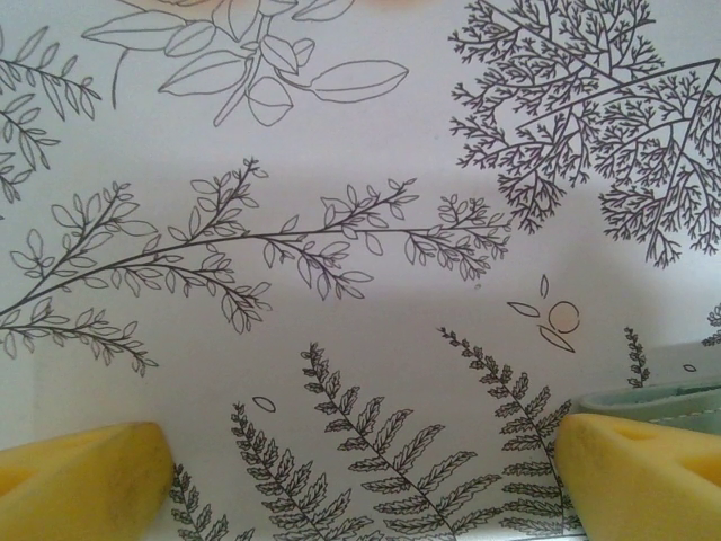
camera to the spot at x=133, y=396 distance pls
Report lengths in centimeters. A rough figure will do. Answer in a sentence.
From the lens, the spot at x=133, y=396 is about 9 centimeters away.
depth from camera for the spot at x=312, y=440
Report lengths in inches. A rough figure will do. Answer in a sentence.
The spot at x=312, y=440 is at a depth of 4 inches.
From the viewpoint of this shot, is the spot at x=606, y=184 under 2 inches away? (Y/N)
N
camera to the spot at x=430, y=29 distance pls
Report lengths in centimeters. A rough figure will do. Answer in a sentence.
In this image, the depth of the spot at x=430, y=29 is roughly 9 centimeters.
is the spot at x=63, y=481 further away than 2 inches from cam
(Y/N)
Y
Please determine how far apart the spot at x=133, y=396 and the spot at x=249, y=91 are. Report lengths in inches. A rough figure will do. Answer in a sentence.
The segment joining the spot at x=133, y=396 and the spot at x=249, y=91 has a length of 3 inches.
